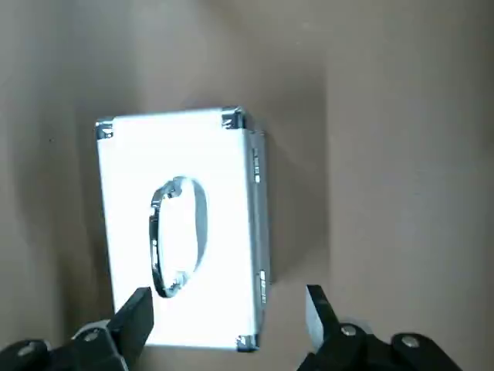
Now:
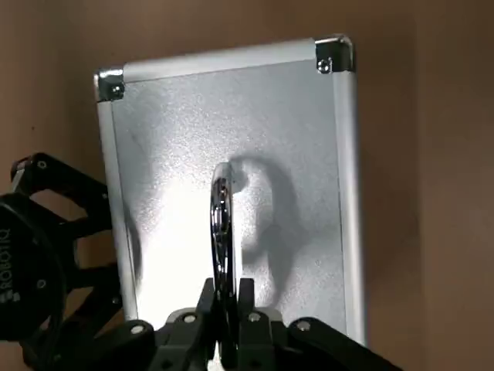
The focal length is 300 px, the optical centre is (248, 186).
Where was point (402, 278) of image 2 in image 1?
[317, 262]
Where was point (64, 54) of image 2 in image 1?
[76, 88]
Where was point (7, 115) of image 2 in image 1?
[32, 131]
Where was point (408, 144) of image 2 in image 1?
[321, 165]
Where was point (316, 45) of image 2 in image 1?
[222, 113]
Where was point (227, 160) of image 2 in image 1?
[172, 177]
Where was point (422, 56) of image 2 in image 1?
[331, 102]
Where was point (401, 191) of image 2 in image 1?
[316, 198]
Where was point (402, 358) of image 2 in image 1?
hidden
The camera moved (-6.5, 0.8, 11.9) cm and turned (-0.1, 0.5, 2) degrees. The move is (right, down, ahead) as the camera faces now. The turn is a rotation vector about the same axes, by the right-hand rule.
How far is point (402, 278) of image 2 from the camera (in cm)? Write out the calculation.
Same point in image 1: (317, 262)
Lens distortion: small
Without the rotation = (317, 262) rotated by (0.1, -0.5, -2) degrees = (317, 259)
Shift in x = 317 - 402 = -85 px
Pixels from centre = 317 - 248 = 69 px
Depth = (focal length · move right - pixels from centre · move ahead) / shift = (300 · (-6.5) - 69 · 11.9) / (-85) = (-1950 - 821.1) / (-85) = -2771.1 / (-85) = 32.6 cm
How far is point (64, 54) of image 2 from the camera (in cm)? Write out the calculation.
Same point in image 1: (76, 88)
Lens distortion: small
Without the rotation = (76, 88) rotated by (0.1, -0.5, -2) degrees = (69, 93)
Shift in y = 93 - 54 = 39 px
Pixels from centre = 93 - 186 = -93 px
Depth = (focal length · move down - pixels from centre · move ahead) / shift = (300 · 0.8 - (-93) · 11.9) / 39 = (240 - (-1106.7)) / 39 = 1346.7 / 39 = 34.5 cm
